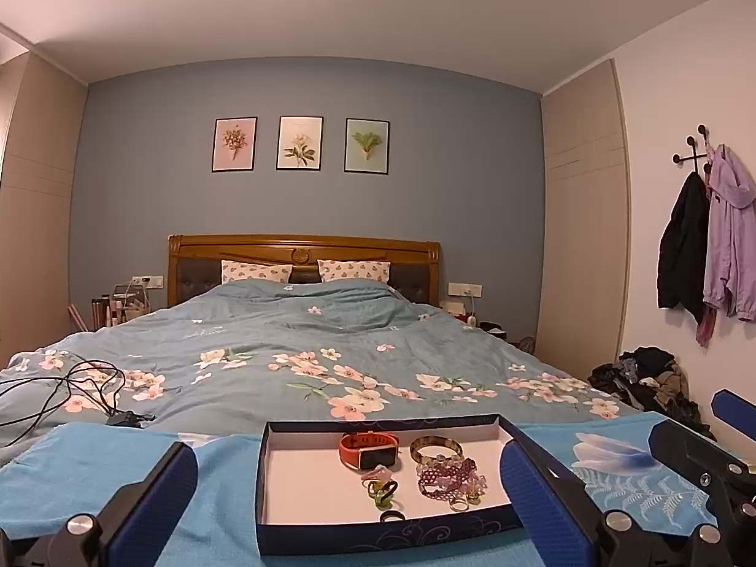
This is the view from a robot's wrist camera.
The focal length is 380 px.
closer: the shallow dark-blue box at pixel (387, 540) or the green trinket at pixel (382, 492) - the shallow dark-blue box
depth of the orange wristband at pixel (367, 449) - 37.8 centimetres
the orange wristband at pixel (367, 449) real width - 6.4 centimetres
